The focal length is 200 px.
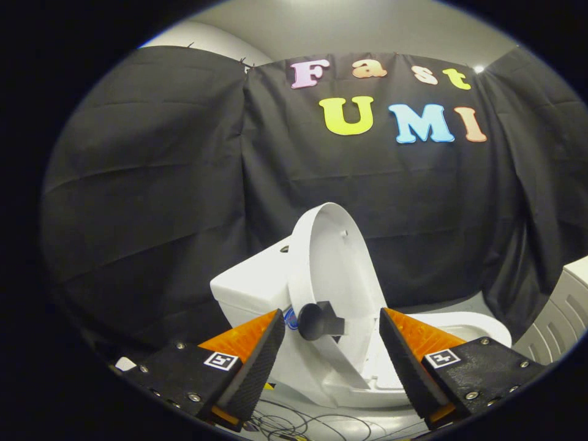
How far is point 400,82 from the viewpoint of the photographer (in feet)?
2.89

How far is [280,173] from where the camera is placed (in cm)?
110.1

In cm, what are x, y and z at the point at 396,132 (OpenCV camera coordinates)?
(54.7, -58.6, 92.6)

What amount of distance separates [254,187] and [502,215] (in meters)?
1.52

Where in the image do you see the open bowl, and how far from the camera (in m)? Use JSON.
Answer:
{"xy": [457, 331], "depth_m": 0.333}

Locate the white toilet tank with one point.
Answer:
[250,285]

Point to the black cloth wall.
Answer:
(153, 201)

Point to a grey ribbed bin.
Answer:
(568, 307)

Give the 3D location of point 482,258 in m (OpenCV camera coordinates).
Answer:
(1.134, 0.260, 0.804)

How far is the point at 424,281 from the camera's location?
0.92 m

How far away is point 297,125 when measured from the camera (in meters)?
1.07

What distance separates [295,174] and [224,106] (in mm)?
709

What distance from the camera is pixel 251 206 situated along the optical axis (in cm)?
112.8

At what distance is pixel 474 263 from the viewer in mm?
822

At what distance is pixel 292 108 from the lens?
3.501ft

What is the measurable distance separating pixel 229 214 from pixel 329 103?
3.124 ft

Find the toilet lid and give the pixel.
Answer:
[335,270]

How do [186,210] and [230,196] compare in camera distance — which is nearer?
[186,210]

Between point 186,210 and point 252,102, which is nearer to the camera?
point 186,210

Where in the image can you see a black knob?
[313,321]

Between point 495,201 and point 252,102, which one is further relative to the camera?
point 252,102

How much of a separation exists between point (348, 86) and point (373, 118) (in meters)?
0.35

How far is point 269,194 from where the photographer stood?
110.1 cm
